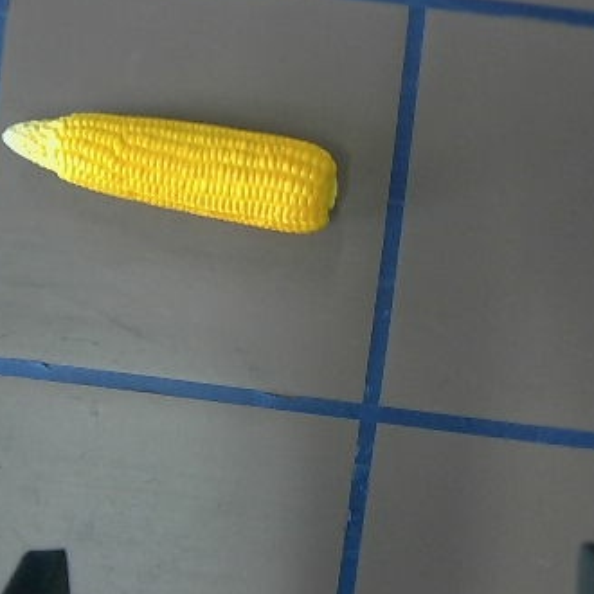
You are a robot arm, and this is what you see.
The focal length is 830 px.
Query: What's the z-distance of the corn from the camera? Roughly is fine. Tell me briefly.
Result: Close to 43 cm.
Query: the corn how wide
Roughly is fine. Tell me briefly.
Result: Just about 5 cm.
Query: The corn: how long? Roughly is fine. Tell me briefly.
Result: Approximately 18 cm.
